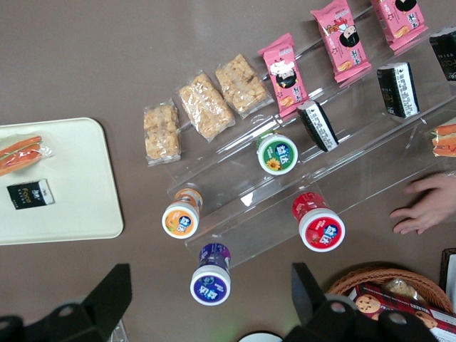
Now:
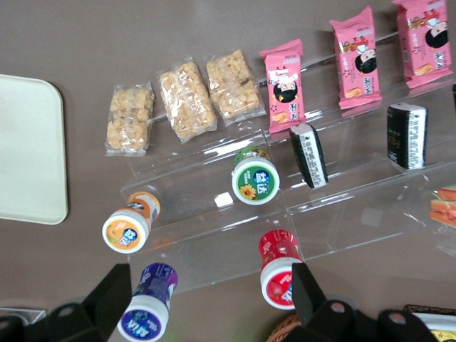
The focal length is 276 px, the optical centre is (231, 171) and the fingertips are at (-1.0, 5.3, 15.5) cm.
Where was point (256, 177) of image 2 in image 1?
[278, 150]
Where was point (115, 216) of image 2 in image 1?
[169, 209]
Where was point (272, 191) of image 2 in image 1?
[293, 159]
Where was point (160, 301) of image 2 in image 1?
[221, 268]
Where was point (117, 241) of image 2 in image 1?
[176, 229]
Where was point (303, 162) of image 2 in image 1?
[314, 131]
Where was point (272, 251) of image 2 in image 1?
[304, 208]
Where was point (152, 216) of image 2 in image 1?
[198, 206]
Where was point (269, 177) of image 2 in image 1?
[288, 148]
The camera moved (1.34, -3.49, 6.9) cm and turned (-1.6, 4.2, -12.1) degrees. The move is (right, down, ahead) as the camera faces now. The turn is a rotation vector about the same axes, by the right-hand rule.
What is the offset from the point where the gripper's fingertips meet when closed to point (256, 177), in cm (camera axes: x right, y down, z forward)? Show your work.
Match in image 1: (278, 150)
Lens distortion: small
Without the rotation = (278, 150) rotated by (1.6, -4.2, 12.1) degrees = (262, 151)
Disparity in y = 151 - 177 = -26 px
Pixels from centre = 151 - 171 = -20 px
Depth = (focal length × move down - pixels from centre × move ahead) / disparity = (276 × (-3.49) - (-20) × 6.9) / (-26) = (-963.24 - (-138)) / (-26) = -825.24 / (-26) = 31.7 cm
Right of the camera = (x - centre x) × depth / focal length = (256 - 231) × 31.7 / 276 = 2.9 cm
Down from the camera = (y - centre y) × depth / focal length = (177 - 171) × 31.7 / 276 = 0.7 cm
From the fingertips = (right, down, depth) - fingertips = (2.9, 0.7, 31.7) - (-1.0, 5.3, 15.5) = (3.9, -4.6, 16.2) cm
Between the fingers? no
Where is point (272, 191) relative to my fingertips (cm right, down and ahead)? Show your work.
Match in image 1: (293, 159)
Lens distortion: small
Without the rotation = (293, 159) rotated by (1.6, -4.2, 12.1) degrees = (274, 163)
Disparity in y = 163 - 191 = -28 px
Pixels from centre = 163 - 171 = -8 px
Depth = (focal length × move down - pixels from centre × move ahead) / disparity = (276 × (-3.49) - (-8) × 6.9) / (-28) = (-963.24 - (-55.2)) / (-28) = -908.04 / (-28) = 32.4 cm
Right of the camera = (x - centre x) × depth / focal length = (272 - 231) × 32.4 / 276 = 4.8 cm
Down from the camera = (y - centre y) × depth / focal length = (191 - 171) × 32.4 / 276 = 2.3 cm
From the fingertips = (right, down, depth) - fingertips = (4.8, 2.3, 32.4) - (-1.0, 5.3, 15.5) = (5.8, -3.0, 16.9) cm
Between the fingers? no
